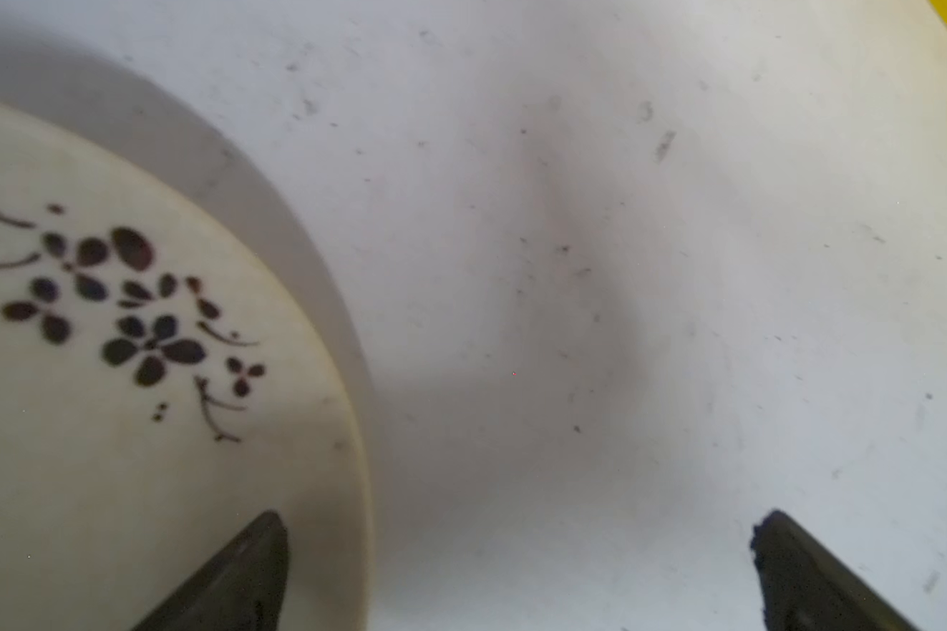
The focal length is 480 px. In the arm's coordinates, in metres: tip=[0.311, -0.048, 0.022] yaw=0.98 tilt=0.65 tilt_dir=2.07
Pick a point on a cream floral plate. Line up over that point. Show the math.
Cream floral plate: at (89, 393)
Going straight down, the gripper lands at: (490, 507)
Offset right in the picture ≈ -0.074 m
Offset up in the picture ≈ 0.028 m
Picture right, in the arm's axes = (cos(yaw), sin(yaw)) = (cos(0.98), sin(0.98)) = (0.557, 0.830)
Picture up, in the arm's axes = (-sin(yaw), cos(yaw)) = (-0.830, 0.557)
Move = offset right × picture right + offset up × picture up = -0.074 × (0.557, 0.830) + 0.028 × (-0.830, 0.557) = (-0.064, -0.046) m
Target = tip + move = (0.311, -0.048) + (-0.064, -0.046) = (0.247, -0.094) m
Distance to move = √((-0.064)² + (-0.046)²) = 0.079 m
Lined up already (within 0.02 m)? 0.079 ≥ 0.02, so no
